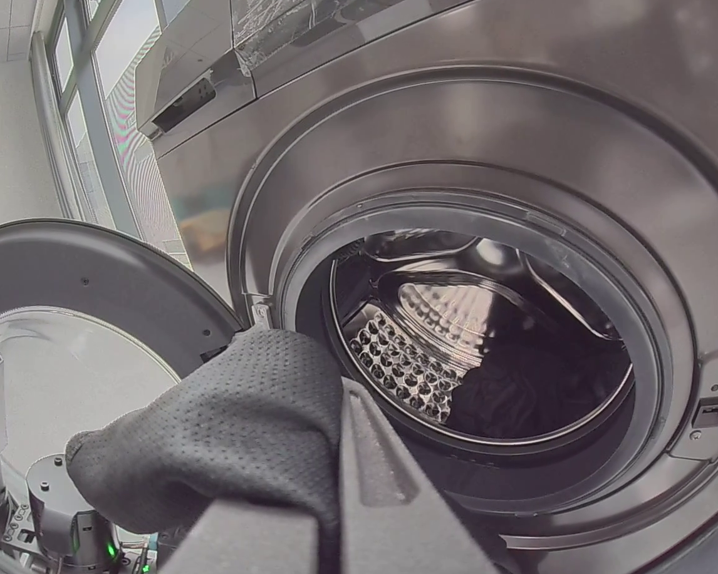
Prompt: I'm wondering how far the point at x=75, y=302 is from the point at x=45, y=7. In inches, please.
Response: 153.0

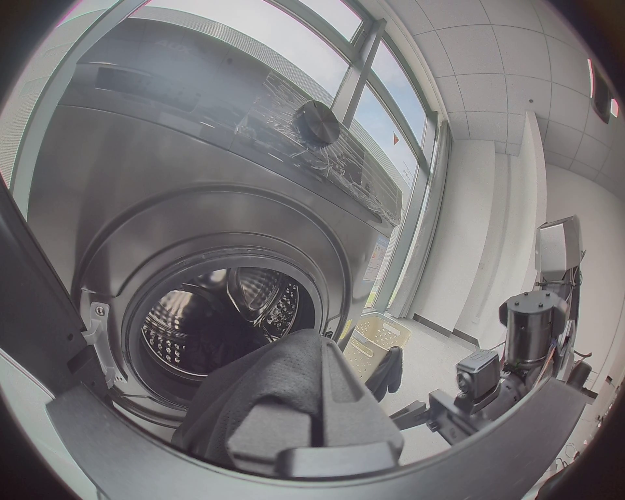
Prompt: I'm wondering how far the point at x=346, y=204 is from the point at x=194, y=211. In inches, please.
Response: 8.0

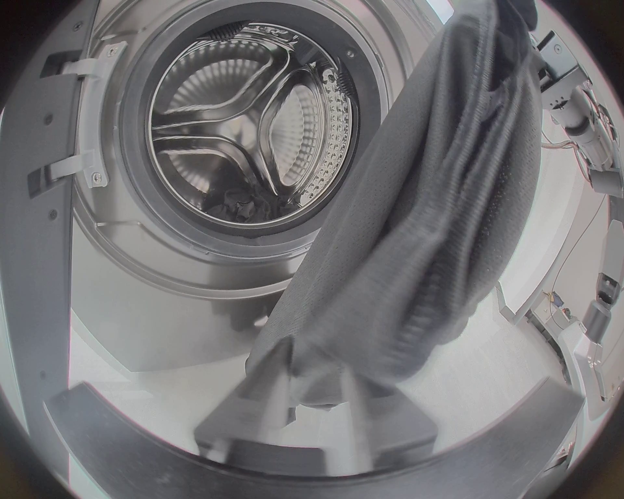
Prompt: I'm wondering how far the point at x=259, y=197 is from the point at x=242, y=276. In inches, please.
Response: 7.6

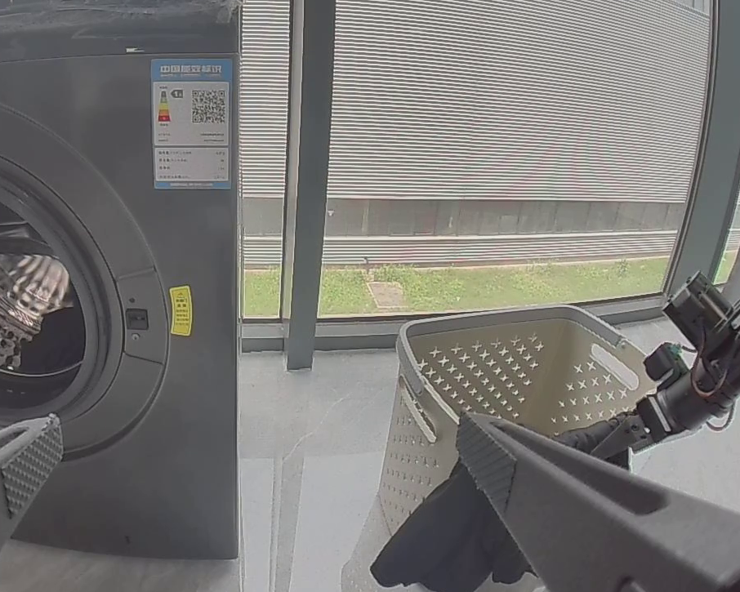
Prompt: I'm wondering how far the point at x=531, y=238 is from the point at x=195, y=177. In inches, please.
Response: 45.4

